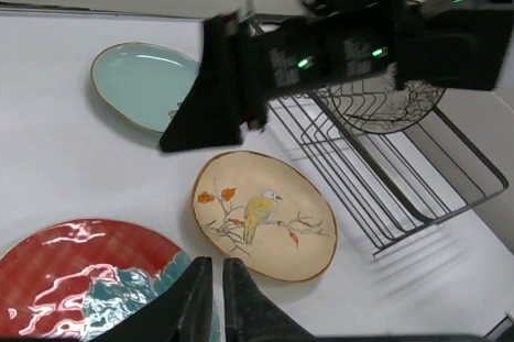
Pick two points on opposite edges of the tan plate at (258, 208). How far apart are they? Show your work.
Real size ≈ 19.2 cm
Edges: (198, 177), (334, 253)
Size in pixels = √((334 − 198)² + (253 − 177)²) = 156 px
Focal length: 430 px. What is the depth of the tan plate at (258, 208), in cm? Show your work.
Distance = focal length × real size ÷ size in pixels = 430 × 19.2 ÷ 156 = 52.9 cm
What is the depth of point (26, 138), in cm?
48.8
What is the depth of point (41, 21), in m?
0.62
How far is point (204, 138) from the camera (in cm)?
35.9
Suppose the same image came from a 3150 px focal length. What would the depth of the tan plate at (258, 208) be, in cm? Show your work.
Distance = focal length × real size ÷ size in pixels = 3150 × 19.2 ÷ 156 = 387.7 cm
